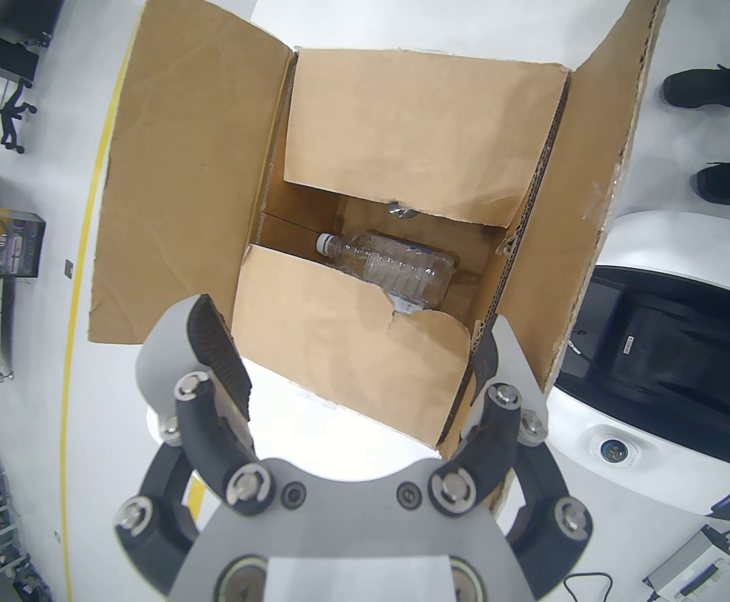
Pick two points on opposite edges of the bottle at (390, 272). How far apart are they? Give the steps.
Real span ≈ 18.9 cm
Endpoints: (316, 249), (446, 290)
Span in pixels = sqrt((446 - 316)^2 + (290 - 249)^2) = 136 px
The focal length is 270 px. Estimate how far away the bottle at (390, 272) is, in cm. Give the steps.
Distance from the camera = focal length * real span / span in pixels = 270 * 18.9 / 136 = 37.5 cm
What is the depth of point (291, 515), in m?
0.056
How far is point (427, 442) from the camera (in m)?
0.250
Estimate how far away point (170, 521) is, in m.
0.065
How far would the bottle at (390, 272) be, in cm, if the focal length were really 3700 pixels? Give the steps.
Distance from the camera = focal length * real span / span in pixels = 3700 * 18.9 / 136 = 514.2 cm
